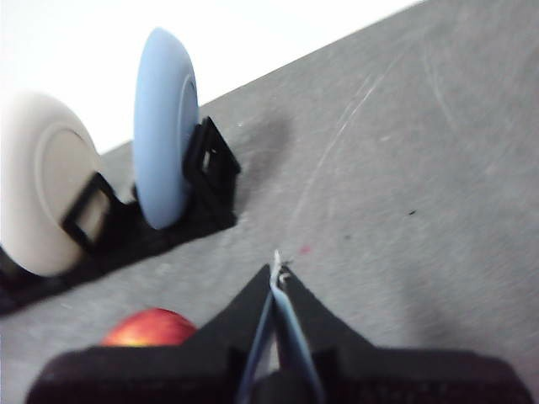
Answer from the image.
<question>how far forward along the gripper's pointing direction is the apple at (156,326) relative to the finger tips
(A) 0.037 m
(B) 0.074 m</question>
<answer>(B)</answer>
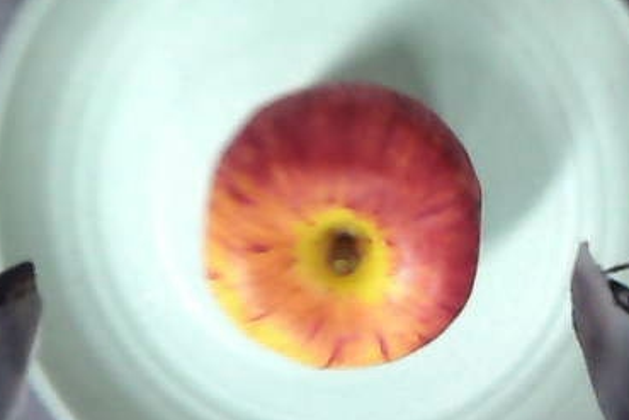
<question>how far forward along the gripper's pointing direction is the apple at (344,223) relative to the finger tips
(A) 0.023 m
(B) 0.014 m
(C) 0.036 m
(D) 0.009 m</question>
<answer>(C)</answer>
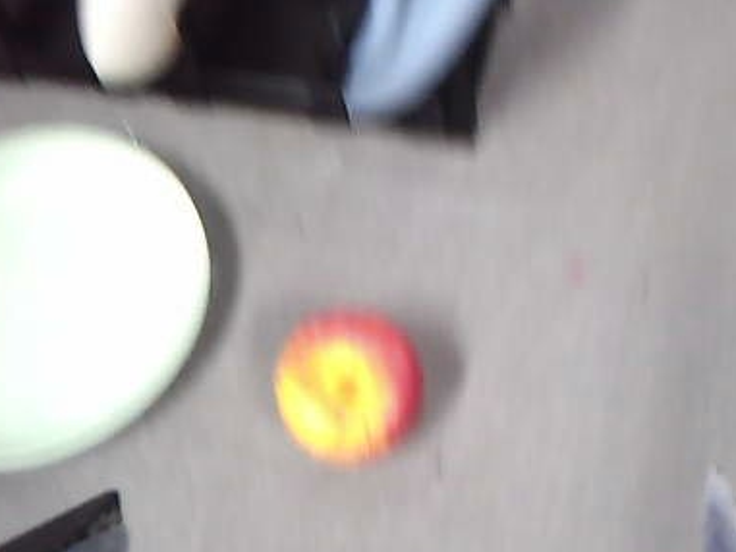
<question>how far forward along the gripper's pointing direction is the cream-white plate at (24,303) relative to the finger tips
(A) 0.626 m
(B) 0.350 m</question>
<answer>(B)</answer>
